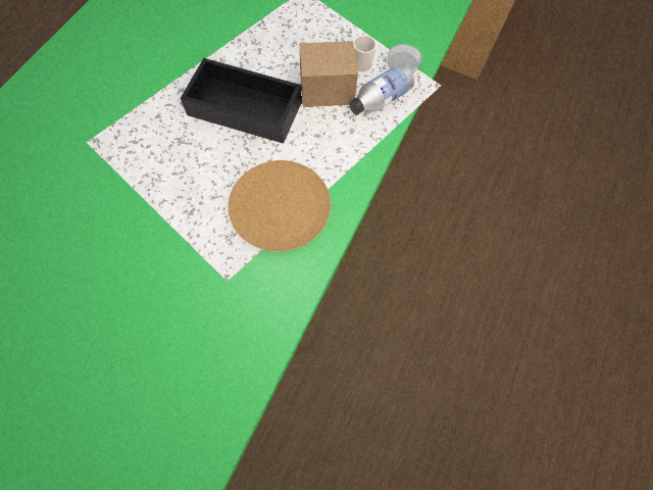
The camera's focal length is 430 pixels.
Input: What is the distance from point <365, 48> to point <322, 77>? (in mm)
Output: 172
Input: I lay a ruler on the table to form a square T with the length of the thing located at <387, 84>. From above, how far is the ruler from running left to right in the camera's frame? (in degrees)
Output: 49
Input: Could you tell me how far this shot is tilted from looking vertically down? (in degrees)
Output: 23
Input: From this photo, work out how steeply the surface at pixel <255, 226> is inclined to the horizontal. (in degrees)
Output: 1
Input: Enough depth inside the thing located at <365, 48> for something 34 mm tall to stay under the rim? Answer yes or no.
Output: yes
